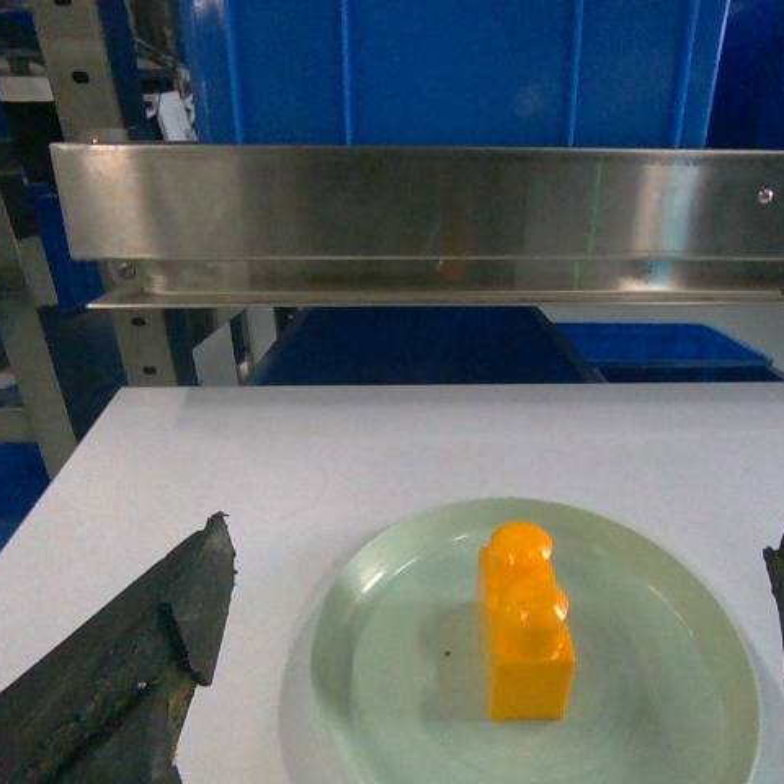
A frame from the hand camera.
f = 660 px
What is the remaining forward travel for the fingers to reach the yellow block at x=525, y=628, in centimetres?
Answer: 9.5 cm or so.
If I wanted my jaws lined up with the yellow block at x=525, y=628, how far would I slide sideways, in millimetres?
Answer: About 22 mm right, I think.
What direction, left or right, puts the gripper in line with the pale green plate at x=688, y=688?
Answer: Easy: right.
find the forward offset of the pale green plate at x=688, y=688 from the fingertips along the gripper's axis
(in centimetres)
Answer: That'd be 10.2 cm.
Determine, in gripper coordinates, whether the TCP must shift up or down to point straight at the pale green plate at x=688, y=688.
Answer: Shift down.
